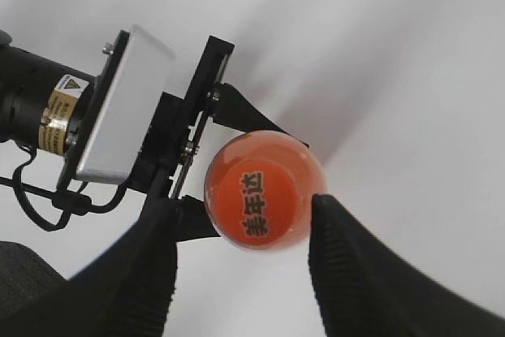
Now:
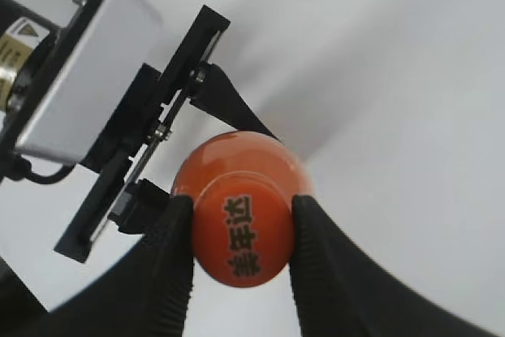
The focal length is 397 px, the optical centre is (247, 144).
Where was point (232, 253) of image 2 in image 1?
[246, 216]
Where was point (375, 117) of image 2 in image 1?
[386, 107]
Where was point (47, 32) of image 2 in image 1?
[87, 82]
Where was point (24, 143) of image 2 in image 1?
[83, 169]
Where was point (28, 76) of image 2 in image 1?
[77, 119]
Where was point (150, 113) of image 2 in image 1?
[178, 133]
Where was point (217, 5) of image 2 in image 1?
[224, 35]
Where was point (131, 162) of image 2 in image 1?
[171, 181]
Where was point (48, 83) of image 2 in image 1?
[94, 119]
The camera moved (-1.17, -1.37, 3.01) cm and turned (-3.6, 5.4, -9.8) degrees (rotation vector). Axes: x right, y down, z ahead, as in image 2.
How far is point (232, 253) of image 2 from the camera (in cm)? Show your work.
Same point in image 1: (246, 216)
Lens distortion: small
Without the rotation = (246, 216) rotated by (3.6, -5.4, 9.8) degrees = (199, 187)
Parallax in y = 187 - 253 = -66 px
Pixels from centre = 187 - 144 = 43 px
Depth = (focal length · move down - pixels from centre · move ahead) / parallax = (397 · (-1.37) - 43 · 3.01) / (-66) = (-543.89 - 129.43) / (-66) = -673.32 / (-66) = 10.2 cm
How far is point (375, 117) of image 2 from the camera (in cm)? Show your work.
Same point in image 1: (386, 107)
Lens distortion: small
Without the rotation = (386, 107) rotated by (3.6, -5.4, 9.8) degrees = (352, 104)
Parallax in x = 352 - 375 = -23 px
Pixels from centre = 352 - 247 = 105 px
Depth = (focal length · move right - pixels from centre · move ahead) / parallax = (397 · (-1.17) - 105 · 3.01) / (-23) = (-464.49 - 316.05) / (-23) = -780.54 / (-23) = 33.9 cm
